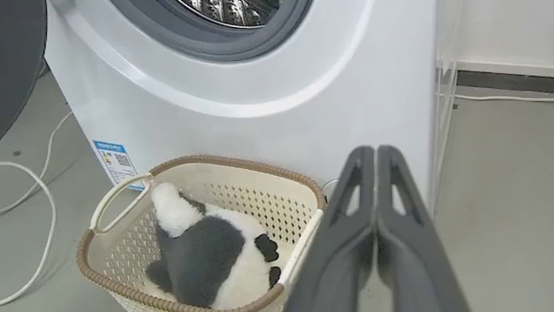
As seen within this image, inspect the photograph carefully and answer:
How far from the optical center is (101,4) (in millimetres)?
631

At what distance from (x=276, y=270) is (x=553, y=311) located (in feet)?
1.292

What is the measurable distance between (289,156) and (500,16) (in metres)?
0.604

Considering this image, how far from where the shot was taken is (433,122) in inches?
19.67

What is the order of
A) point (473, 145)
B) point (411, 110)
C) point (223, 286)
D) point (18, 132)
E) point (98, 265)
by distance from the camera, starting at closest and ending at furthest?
point (411, 110), point (223, 286), point (98, 265), point (473, 145), point (18, 132)

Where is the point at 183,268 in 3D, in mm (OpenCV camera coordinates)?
(-119, 147, 604)

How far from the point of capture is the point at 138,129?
2.447 feet

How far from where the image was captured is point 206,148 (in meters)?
0.702

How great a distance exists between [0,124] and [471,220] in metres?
0.706

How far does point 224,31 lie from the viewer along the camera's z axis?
1.973ft

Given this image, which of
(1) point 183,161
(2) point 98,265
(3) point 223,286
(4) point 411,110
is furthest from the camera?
(1) point 183,161

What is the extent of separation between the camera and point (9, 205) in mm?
966

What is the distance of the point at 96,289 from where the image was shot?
29.16 inches

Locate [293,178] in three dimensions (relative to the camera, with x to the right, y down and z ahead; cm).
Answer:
(2.5, 3.1, 63.3)

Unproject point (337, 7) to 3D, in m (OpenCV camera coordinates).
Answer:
(0.068, -0.169, 0.474)

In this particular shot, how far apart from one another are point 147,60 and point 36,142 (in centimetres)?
63.5

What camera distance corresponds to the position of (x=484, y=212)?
27.46 inches

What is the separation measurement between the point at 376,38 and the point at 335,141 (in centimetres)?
16.6

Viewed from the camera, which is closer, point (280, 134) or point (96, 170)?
point (280, 134)

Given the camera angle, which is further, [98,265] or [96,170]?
[96,170]

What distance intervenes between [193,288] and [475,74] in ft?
2.581

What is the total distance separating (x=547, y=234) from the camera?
632 mm

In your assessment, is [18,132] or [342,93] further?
[18,132]
